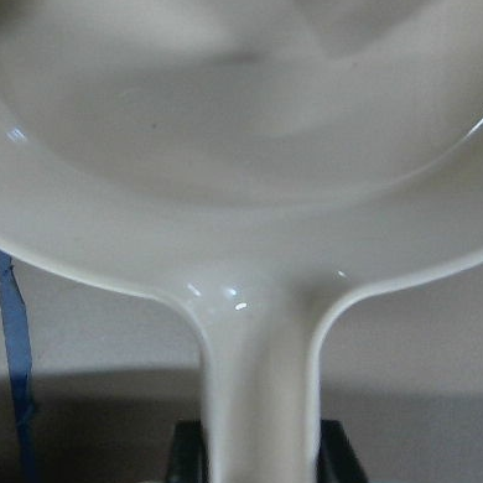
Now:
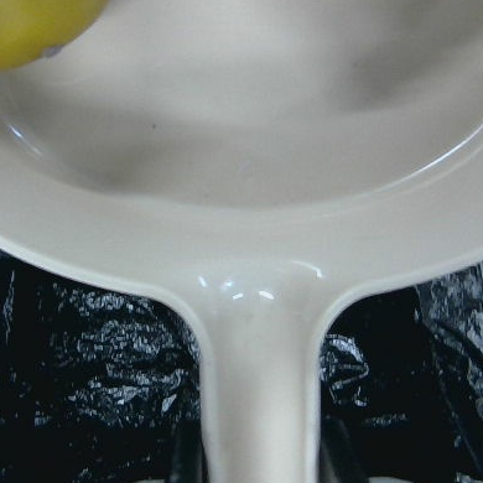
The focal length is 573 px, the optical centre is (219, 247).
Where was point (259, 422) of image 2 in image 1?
moved
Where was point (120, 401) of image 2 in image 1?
out of view
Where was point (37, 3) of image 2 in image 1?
out of view
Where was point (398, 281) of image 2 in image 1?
moved
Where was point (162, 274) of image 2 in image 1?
moved
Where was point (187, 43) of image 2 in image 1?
out of view
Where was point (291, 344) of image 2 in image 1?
moved
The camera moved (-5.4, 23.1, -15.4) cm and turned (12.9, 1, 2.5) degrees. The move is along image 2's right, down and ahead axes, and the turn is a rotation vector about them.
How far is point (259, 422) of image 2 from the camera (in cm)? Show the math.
Same point in image 1: it moved, so can't triangulate
Depth by eye ≈ 13.3 cm
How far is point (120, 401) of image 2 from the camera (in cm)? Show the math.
Same point in image 1: out of view, so can't triangulate
Depth by eye ≈ 35.1 cm
